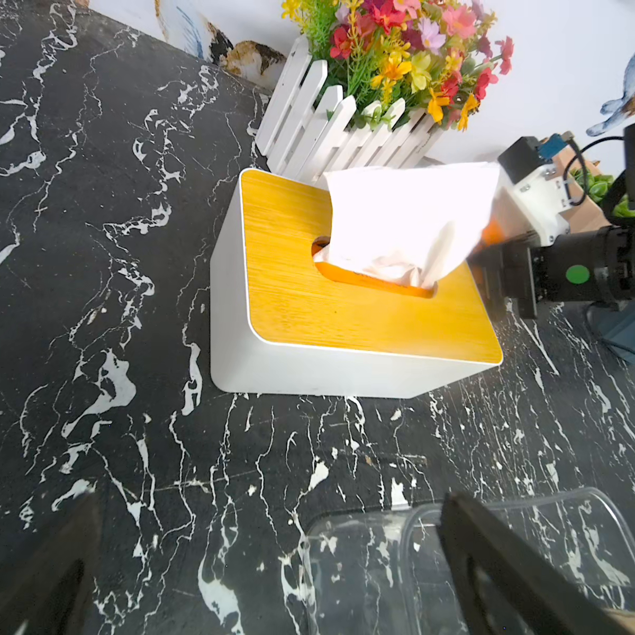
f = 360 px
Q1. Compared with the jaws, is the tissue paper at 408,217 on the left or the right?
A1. right

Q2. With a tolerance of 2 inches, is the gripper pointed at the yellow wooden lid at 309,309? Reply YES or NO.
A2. YES

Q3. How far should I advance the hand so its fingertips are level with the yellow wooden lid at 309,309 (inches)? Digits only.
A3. 5

